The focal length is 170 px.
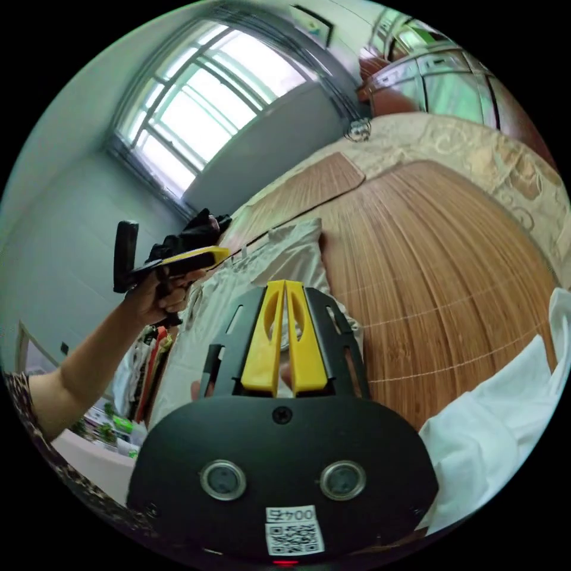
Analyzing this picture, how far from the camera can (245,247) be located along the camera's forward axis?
52.6cm

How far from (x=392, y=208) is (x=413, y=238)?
98mm

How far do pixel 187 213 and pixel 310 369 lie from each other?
290.9cm

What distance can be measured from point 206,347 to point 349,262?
0.38 m

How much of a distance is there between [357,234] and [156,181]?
3037mm

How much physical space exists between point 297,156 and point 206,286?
1.65 metres

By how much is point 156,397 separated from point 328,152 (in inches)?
59.93

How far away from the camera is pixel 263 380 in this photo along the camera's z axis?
6.0cm

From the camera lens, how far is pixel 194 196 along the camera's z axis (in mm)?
2020

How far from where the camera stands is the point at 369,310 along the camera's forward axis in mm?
190

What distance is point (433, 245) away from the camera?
0.17m

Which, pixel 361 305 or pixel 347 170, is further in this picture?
pixel 347 170

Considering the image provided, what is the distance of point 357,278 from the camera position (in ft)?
0.75

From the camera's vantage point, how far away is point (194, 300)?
58.0 cm

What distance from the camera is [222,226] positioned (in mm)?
1174

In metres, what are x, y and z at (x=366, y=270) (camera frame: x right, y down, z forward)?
(0.114, -0.029, 0.226)

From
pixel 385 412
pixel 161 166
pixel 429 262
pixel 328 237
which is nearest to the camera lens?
pixel 385 412

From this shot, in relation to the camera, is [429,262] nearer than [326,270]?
Yes

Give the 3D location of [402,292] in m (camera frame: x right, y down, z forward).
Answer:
(0.138, 0.003, 0.173)

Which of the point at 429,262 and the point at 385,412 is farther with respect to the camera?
the point at 429,262

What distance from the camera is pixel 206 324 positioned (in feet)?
1.48

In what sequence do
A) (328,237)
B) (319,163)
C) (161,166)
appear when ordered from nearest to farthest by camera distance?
(328,237) < (319,163) < (161,166)

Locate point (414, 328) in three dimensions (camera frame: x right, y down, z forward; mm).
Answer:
(133, 40, 142)
